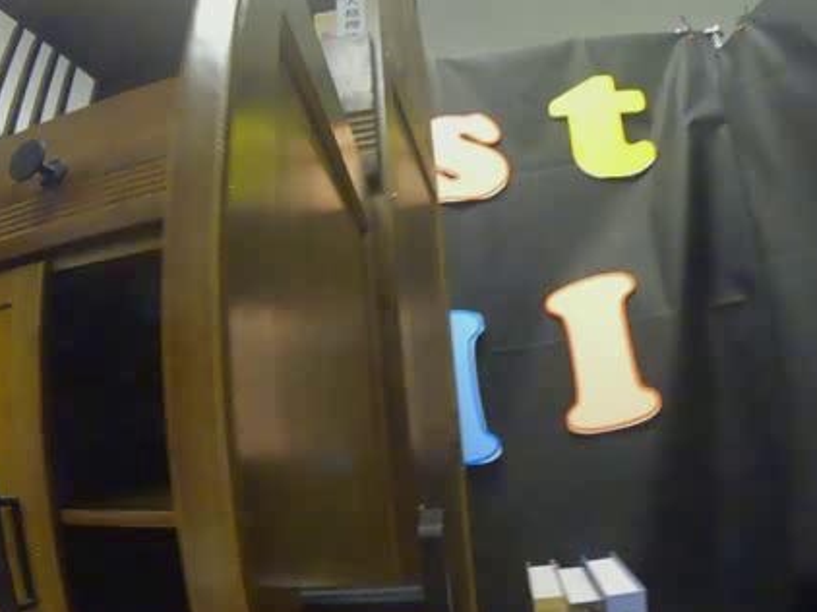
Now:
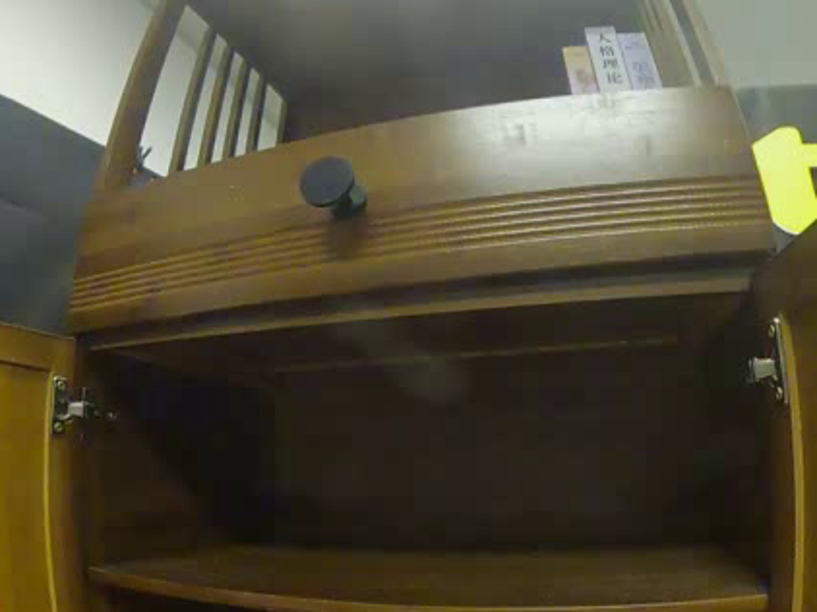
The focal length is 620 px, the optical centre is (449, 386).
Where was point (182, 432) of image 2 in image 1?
out of view
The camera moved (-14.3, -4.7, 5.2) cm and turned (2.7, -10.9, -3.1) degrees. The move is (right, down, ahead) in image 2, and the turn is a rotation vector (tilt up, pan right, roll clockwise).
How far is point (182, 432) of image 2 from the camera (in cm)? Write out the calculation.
Same point in image 1: out of view, so can't triangulate
Estimated depth ≈ 53.3 cm
